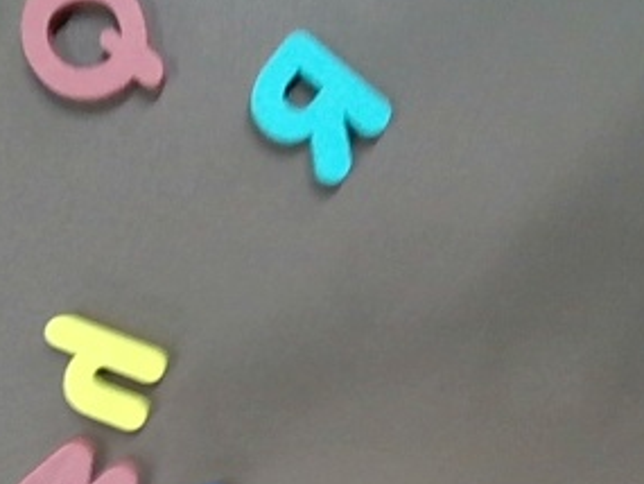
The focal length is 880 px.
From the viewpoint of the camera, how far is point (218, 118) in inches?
9.37

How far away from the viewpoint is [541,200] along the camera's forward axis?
0.814ft

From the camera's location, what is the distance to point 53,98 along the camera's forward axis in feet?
0.764

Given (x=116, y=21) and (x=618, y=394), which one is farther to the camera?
(x=618, y=394)

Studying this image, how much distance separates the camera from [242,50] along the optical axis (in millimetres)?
238

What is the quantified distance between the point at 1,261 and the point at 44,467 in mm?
57

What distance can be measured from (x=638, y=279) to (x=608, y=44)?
0.210 feet

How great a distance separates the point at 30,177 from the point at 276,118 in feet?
0.222

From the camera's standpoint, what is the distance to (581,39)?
24.8cm

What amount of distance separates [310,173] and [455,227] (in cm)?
4.2

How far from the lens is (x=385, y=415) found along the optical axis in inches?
9.66

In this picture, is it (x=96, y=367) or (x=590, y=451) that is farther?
(x=590, y=451)

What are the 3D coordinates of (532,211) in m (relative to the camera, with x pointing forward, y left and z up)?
(0.248, -0.057, 0.008)

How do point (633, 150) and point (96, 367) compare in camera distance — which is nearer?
point (96, 367)

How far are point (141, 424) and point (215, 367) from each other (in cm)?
2.6

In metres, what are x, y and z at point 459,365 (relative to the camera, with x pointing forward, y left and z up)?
(0.247, -0.038, -0.035)

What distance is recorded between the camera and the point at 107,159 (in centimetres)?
23.5

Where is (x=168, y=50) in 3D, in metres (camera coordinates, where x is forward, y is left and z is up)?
(0.236, 0.041, 0.050)

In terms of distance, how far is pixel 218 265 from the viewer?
23.9 cm

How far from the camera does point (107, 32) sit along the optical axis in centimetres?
22.6
